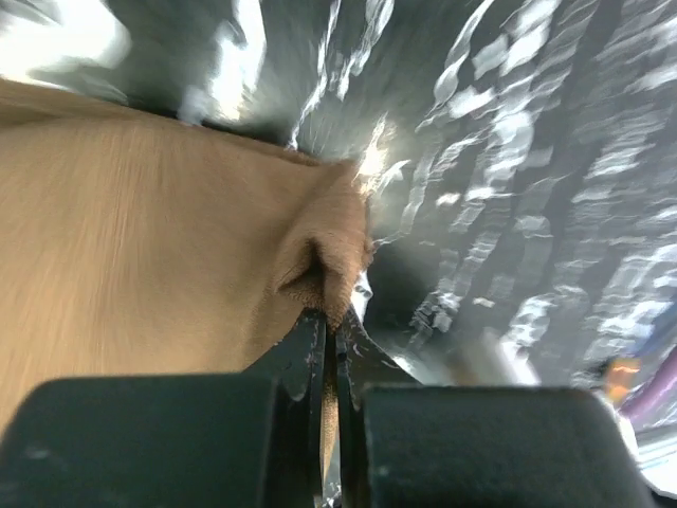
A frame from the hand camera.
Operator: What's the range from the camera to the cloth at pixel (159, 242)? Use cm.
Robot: 15.0
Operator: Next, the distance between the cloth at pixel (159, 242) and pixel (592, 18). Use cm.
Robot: 22.1
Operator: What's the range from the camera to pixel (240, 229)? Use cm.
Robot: 16.0
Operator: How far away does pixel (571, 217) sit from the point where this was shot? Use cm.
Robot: 26.3
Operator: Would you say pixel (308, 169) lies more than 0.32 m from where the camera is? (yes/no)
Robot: No.
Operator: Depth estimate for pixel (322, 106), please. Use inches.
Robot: 6.4
